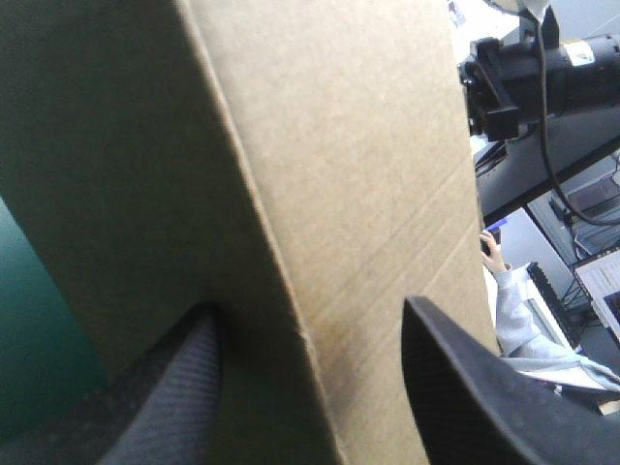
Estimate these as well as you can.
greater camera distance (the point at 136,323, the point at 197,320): The point at 136,323.
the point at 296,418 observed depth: 12cm.
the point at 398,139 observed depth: 16cm.
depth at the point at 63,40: 10cm.
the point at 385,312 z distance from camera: 15cm.
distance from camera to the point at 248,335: 12cm.
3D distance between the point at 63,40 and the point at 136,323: 8cm.
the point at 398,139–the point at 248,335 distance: 8cm.
